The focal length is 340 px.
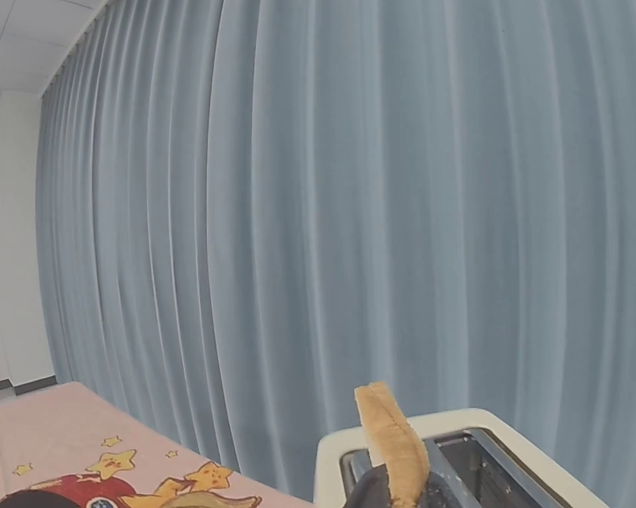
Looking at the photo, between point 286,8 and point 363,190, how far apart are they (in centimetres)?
68.9

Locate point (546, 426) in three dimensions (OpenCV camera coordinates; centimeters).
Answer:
(47.8, 37.1, 56.6)

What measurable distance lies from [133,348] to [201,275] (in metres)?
0.830

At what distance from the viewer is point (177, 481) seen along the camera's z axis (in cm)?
39.8

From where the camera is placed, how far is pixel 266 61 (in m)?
1.020

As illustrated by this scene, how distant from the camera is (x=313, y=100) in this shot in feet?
2.961

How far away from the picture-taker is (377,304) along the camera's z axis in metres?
0.810

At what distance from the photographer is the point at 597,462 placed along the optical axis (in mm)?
518

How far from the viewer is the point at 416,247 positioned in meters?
0.751

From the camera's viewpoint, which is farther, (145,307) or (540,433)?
(145,307)

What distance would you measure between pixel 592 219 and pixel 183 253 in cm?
127.1

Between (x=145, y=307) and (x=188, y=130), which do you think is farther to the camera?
(x=145, y=307)

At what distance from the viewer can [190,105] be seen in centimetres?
126.2

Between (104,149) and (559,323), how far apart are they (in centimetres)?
221.6

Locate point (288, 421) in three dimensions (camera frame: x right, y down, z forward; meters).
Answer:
(-0.110, 0.526, 1.027)

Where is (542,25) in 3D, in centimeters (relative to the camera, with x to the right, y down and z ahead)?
(43.9, -50.9, 55.7)

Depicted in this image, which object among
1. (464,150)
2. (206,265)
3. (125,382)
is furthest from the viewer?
(125,382)

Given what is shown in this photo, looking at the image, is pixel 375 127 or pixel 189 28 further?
pixel 189 28

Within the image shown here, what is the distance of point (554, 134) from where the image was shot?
558mm

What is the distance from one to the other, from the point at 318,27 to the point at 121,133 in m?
1.245

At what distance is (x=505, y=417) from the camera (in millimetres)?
642

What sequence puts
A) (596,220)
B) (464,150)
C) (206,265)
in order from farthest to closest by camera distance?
(206,265)
(464,150)
(596,220)

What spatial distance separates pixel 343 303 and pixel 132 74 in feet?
5.422
